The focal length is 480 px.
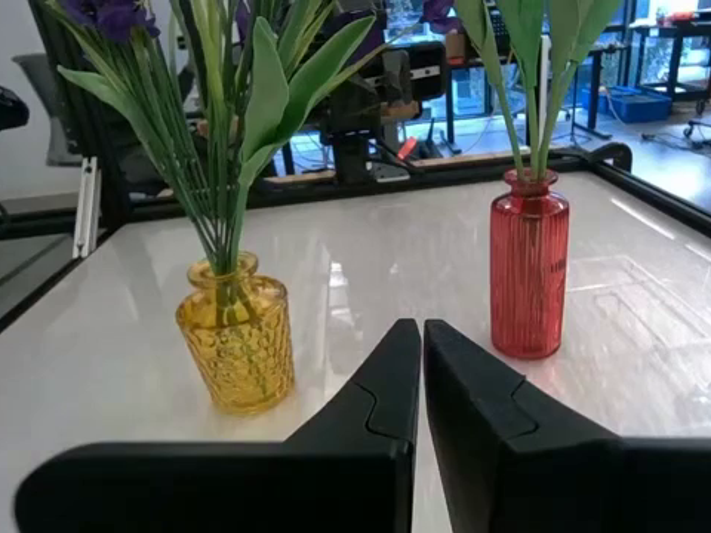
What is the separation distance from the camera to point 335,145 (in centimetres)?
70.7

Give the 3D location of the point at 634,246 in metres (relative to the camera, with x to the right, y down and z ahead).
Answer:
(0.286, -0.021, 0.472)

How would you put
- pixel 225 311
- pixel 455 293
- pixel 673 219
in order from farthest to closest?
pixel 673 219 > pixel 455 293 > pixel 225 311

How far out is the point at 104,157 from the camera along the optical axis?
69.5cm

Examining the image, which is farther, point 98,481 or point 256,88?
point 256,88

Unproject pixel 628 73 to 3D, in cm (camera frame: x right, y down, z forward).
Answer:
(255.4, -180.6, 427.6)

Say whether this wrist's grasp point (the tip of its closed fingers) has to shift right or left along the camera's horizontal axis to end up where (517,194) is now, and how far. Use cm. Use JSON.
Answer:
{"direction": "right", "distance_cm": 8.9}

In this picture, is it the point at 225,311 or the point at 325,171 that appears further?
the point at 325,171

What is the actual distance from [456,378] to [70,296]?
56.2 centimetres

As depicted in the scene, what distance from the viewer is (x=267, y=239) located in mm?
617

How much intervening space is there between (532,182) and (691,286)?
0.22m

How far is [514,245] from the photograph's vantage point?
12.20 inches

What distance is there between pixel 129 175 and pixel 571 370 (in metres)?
0.69

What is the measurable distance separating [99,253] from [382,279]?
1.289ft

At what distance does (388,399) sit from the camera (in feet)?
0.22

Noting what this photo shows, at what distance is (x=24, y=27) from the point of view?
11.030ft

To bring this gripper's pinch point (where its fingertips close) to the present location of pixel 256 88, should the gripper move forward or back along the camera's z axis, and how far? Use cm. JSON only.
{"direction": "forward", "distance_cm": 11.1}

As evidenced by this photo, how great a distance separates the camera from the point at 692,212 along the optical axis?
0.50 metres

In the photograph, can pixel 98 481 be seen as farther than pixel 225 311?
No

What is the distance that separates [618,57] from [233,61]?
5041 mm

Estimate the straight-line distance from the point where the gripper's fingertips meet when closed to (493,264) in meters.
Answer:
0.24

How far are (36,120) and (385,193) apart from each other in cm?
396.8

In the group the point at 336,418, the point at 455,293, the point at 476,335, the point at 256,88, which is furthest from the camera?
the point at 455,293

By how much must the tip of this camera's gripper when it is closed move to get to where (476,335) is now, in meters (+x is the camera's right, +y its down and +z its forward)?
(0.079, 0.037, 0.268)

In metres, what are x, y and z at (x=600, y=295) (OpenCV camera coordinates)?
(0.213, 0.025, 0.404)

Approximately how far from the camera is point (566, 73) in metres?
0.26

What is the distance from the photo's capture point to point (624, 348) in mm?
337
